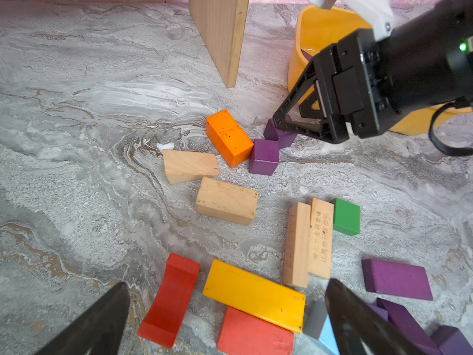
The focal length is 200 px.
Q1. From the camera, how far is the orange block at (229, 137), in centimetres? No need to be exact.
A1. The orange block at (229, 137) sits about 23 cm away.

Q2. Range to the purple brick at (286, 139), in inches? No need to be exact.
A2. I'd estimate 10 in.

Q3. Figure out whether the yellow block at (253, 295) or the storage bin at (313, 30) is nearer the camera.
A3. Going with the yellow block.

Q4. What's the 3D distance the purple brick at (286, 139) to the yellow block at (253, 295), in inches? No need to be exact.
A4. That's roughly 7 in.

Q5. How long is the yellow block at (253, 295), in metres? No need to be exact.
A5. Approximately 0.09 m.

